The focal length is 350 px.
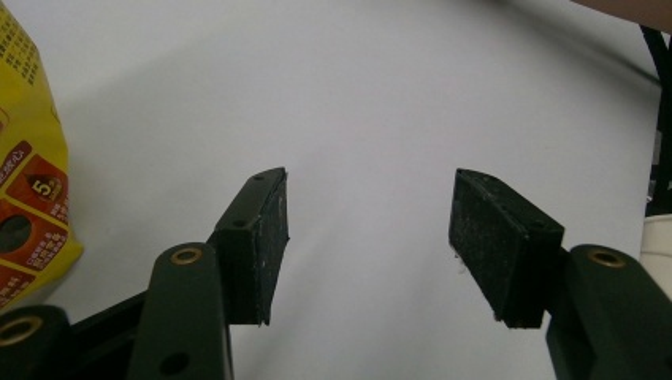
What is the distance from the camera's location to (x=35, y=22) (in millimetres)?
186

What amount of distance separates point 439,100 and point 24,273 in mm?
236

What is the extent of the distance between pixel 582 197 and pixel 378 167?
0.491 ft

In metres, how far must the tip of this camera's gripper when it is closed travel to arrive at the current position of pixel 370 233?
0.074

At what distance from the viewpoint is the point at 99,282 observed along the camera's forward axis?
14.0 cm

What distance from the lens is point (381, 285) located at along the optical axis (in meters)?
0.170

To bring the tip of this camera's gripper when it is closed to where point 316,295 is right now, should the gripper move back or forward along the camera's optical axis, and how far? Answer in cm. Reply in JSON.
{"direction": "forward", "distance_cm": 4.9}

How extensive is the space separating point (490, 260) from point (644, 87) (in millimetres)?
352

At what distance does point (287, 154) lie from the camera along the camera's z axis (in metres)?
0.190

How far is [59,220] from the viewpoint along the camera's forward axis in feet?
0.421

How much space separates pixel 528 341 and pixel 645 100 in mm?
269

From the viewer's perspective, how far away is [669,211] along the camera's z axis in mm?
250

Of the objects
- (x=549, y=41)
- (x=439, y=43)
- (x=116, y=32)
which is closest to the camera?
(x=116, y=32)

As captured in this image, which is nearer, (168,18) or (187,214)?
(187,214)

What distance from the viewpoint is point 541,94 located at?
0.892ft

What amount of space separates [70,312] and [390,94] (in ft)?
0.669

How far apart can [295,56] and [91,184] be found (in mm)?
138

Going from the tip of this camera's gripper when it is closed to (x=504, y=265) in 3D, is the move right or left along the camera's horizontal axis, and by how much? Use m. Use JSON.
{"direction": "right", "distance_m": 0.028}

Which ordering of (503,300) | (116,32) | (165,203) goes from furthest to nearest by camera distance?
(116,32), (165,203), (503,300)

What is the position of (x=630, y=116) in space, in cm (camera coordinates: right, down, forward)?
(24.8, -6.3, 28.8)

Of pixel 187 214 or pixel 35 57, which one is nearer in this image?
pixel 35 57

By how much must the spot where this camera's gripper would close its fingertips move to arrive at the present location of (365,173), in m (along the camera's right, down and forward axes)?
(0.007, -0.012, 0.086)

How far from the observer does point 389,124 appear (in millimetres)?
218

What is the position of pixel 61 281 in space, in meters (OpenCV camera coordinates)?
(-0.111, 0.037, 0.137)

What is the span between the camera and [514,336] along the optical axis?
0.177 meters

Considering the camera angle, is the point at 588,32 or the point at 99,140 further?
the point at 588,32

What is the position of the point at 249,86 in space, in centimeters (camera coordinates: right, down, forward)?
(-5.1, -6.2, 20.4)
